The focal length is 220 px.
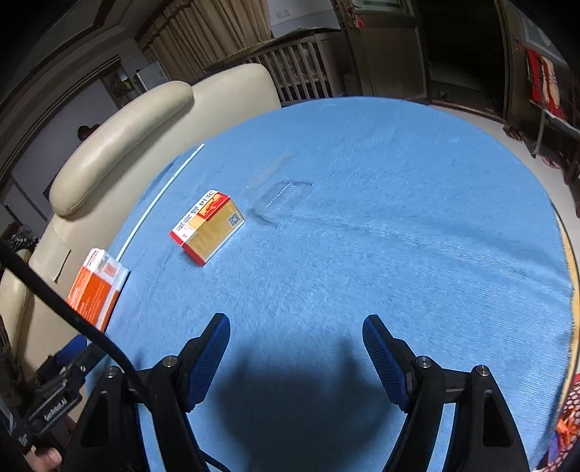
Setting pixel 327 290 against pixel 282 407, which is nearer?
pixel 282 407

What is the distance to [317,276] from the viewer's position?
0.203m

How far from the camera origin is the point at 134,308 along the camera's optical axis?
10.26 inches

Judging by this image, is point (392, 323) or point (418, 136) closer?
point (392, 323)

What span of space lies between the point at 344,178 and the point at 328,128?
6.81 inches

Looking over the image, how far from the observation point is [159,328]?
0.224 meters

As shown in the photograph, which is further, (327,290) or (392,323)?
(327,290)

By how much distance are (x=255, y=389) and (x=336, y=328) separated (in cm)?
8.4

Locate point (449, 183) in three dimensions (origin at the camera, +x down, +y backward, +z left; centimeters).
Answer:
(-8.9, -21.3, -19.0)

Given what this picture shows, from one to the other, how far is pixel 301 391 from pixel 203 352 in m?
0.101

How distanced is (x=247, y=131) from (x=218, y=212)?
357mm

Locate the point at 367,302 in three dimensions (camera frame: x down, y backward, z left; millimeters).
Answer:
(38, -173, -61)

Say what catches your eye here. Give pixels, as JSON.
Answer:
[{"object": "clear plastic wrapper", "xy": [281, 196]}]

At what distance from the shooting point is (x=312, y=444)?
0.120 meters

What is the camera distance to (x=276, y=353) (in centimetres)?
17.2

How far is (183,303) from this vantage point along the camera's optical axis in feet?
0.771

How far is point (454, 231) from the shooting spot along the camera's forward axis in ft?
0.586

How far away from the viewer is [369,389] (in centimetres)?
13.4
